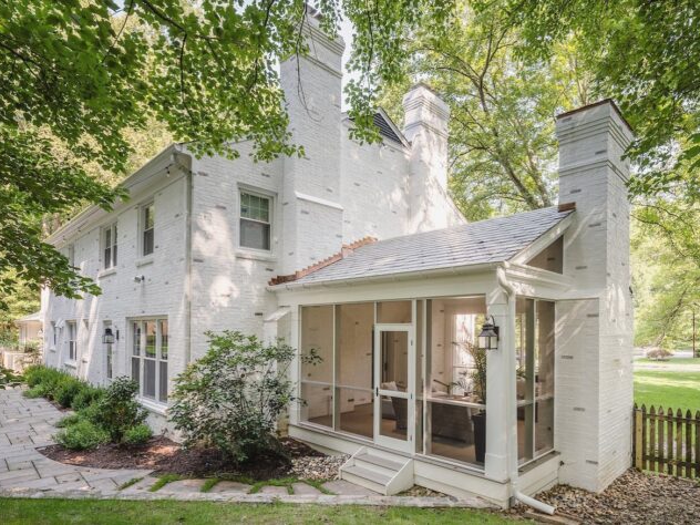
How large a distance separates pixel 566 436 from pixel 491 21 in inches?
465

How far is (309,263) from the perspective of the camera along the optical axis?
10482 millimetres

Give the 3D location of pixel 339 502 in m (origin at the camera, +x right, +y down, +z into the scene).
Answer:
(-0.15, 3.49, 6.13)

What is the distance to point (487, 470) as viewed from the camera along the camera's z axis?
6.11 metres

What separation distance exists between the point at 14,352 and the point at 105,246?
1364 centimetres

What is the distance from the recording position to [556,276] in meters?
7.50

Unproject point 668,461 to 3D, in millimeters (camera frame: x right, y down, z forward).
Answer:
(6204, 3872, 8186)

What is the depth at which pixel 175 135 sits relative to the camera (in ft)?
21.3

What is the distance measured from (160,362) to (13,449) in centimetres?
310

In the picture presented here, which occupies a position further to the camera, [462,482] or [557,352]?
[557,352]

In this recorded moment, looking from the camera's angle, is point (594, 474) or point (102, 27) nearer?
point (102, 27)

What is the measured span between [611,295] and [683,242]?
9838 millimetres

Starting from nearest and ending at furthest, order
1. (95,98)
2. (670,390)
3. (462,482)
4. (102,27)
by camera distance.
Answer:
(102,27) < (95,98) < (462,482) < (670,390)

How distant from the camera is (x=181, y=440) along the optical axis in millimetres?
8879

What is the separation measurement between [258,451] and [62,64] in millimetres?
6635

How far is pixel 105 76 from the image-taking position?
452cm

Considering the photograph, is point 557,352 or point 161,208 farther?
point 161,208

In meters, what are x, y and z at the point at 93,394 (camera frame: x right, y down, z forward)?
(-7.08, 3.65, 11.69)

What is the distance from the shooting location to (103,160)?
6.72 meters

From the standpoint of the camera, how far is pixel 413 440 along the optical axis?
7.13m

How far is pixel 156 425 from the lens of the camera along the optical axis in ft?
31.9

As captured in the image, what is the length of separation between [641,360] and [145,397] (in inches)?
1639

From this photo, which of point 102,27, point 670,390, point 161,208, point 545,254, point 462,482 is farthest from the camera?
point 670,390
